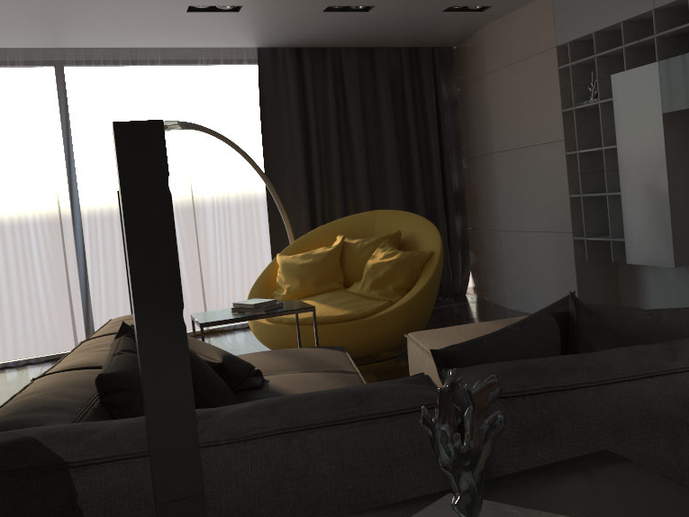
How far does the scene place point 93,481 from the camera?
1.61 metres

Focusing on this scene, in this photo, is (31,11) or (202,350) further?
(31,11)

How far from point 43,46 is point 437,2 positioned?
10.0 ft

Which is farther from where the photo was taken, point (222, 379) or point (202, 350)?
point (202, 350)

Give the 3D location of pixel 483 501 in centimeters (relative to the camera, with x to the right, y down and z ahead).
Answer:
(24, 42, 137)

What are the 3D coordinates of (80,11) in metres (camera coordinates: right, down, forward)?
(-1.71, -1.62, 5.34)

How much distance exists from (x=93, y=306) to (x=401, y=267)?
10.00 ft

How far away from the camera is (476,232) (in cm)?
770

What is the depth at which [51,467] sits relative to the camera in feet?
5.28

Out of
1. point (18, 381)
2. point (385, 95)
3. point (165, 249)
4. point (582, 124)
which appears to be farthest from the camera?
point (385, 95)

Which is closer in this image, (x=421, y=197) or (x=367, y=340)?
(x=367, y=340)

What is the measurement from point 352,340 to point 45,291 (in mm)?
3048

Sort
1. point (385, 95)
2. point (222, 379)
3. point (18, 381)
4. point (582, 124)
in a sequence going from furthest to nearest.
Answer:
point (385, 95), point (18, 381), point (582, 124), point (222, 379)

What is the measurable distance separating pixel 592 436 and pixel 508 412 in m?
0.20

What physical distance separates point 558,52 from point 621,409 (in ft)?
14.8

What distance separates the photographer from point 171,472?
49.5 inches

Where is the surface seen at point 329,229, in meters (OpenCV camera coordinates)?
(-0.11, -0.23, 6.26)

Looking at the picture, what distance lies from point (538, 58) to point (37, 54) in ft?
13.5

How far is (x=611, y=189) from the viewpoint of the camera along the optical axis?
5.34 metres

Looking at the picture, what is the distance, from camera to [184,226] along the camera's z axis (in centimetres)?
729

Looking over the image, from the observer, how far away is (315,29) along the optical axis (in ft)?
21.0

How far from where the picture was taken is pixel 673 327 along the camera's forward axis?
81.2 inches

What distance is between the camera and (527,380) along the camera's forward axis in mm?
1745
